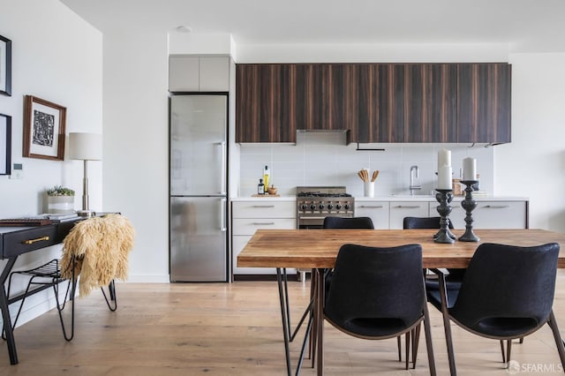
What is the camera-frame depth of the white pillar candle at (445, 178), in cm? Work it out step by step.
Edge pixels: (445, 164), (444, 189)
Physical span parallel to the image plane ≈ 14.1 cm
Span in the image = √((445 - 444)² + (189 - 164)²) = 25 px
Focal length ≈ 360 px
Depth = focal length × physical span / span in the image = 360 × 14.1 / 25 = 203.0 cm
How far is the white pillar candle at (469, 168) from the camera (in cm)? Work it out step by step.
Edge pixels: (469, 157), (469, 180)
Physical span parallel to the image plane ≈ 13.1 cm
Span in the image = 180 - 157 = 23 px
Depth = focal length × physical span / span in the image = 360 × 13.1 / 23 = 205.0 cm
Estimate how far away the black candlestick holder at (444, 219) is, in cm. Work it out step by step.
Edge pixels: (444, 189), (444, 243)
Physical span parallel to the image plane ≈ 30.4 cm
Span in the image = 243 - 189 = 54 px
Depth = focal length × physical span / span in the image = 360 × 30.4 / 54 = 202.7 cm
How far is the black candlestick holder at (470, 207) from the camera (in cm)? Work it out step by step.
Edge pixels: (469, 180), (468, 242)
Physical span parallel to the image plane ≈ 35.1 cm
Span in the image = √((469 - 468)² + (242 - 180)²) = 62 px
Depth = focal length × physical span / span in the image = 360 × 35.1 / 62 = 203.8 cm
